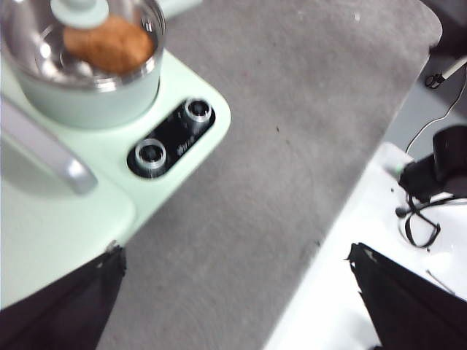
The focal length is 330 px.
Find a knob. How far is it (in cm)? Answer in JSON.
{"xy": [197, 113], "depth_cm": 40.4}
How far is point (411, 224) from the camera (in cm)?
50.9
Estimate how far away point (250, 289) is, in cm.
41.8
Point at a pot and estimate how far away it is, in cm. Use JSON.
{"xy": [78, 95], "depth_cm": 30.7}
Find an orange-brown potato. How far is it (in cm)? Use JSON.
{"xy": [117, 47], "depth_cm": 33.5}
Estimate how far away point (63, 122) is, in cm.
36.2
